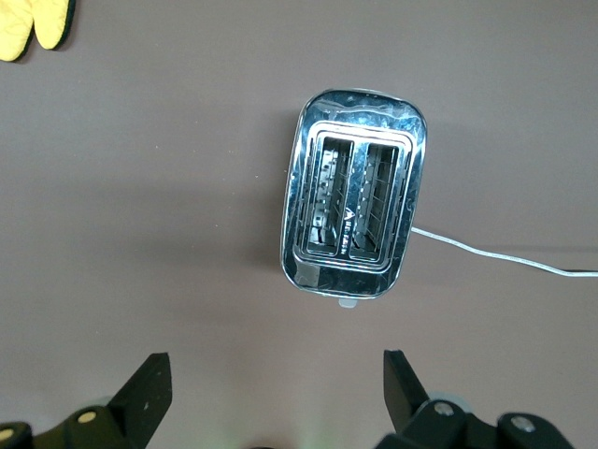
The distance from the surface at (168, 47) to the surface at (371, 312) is 21.9 inches.
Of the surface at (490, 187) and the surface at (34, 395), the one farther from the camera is the surface at (34, 395).
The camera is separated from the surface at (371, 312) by 25.2 inches.
